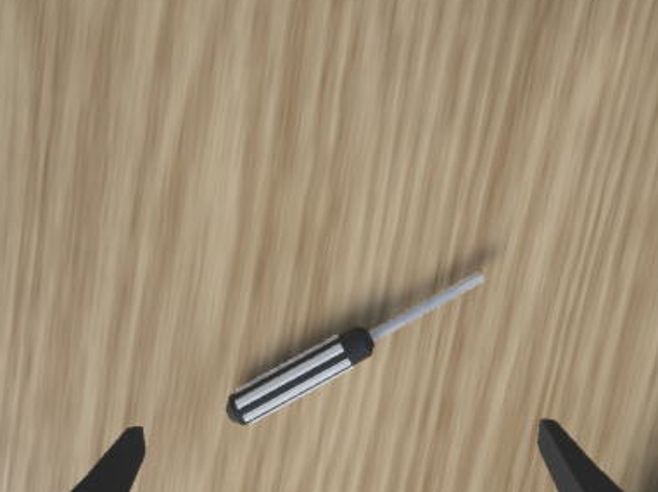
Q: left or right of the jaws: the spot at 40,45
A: Left.
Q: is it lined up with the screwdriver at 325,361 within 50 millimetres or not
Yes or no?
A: Yes.
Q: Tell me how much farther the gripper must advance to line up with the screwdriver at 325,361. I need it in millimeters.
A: 66 millimetres.
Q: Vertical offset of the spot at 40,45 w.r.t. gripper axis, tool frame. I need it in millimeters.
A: 80 millimetres up.
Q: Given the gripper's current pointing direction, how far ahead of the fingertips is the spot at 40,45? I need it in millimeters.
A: 87 millimetres.
